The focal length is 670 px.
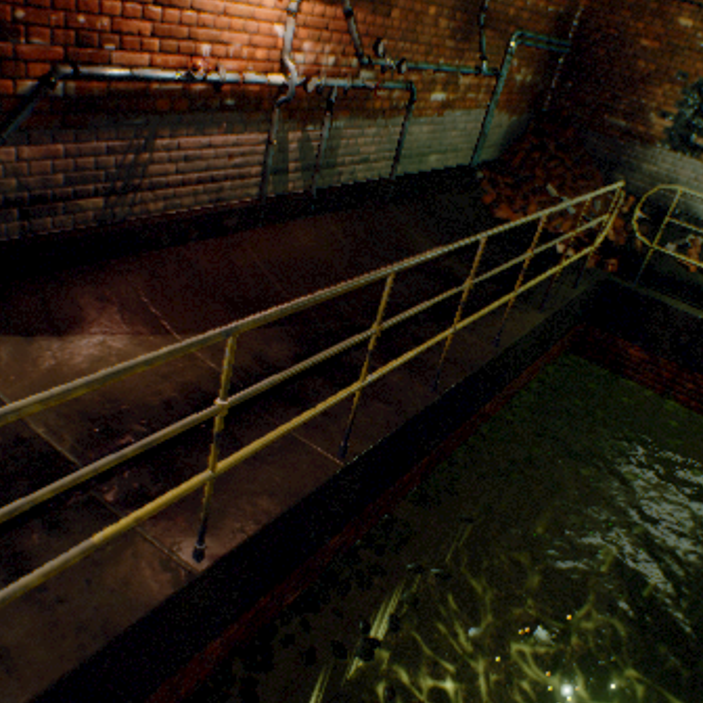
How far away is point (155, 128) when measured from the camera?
480cm

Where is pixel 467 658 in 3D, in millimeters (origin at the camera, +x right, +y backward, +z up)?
(1583, -8828, -4182)

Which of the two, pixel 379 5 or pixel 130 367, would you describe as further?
pixel 379 5

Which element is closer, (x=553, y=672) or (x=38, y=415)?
(x=38, y=415)

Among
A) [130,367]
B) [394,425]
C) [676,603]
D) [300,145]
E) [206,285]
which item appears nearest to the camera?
[130,367]

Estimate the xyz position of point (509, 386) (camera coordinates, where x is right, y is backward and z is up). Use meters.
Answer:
(1.80, -7.54, -0.41)

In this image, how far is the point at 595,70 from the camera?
1040 centimetres

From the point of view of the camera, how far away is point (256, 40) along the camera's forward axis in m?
5.21

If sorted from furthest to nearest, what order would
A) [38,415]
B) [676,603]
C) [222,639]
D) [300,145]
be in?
[676,603], [300,145], [222,639], [38,415]

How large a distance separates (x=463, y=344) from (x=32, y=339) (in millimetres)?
3563

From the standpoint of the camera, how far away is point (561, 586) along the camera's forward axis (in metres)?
10.1

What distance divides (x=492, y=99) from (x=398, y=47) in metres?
2.65

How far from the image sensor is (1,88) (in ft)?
12.5

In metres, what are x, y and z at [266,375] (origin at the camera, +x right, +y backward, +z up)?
(-0.58, -4.67, -0.18)

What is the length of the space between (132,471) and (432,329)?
10.8ft

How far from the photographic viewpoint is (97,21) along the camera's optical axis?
4112 millimetres

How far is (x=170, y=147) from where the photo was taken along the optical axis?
16.3ft

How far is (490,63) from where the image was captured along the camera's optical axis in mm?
8683

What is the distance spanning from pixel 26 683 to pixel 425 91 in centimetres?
691

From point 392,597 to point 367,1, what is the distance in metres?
6.12

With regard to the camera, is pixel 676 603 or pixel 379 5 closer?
pixel 379 5

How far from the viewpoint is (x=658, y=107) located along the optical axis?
33.0 feet

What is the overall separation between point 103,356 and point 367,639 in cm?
258
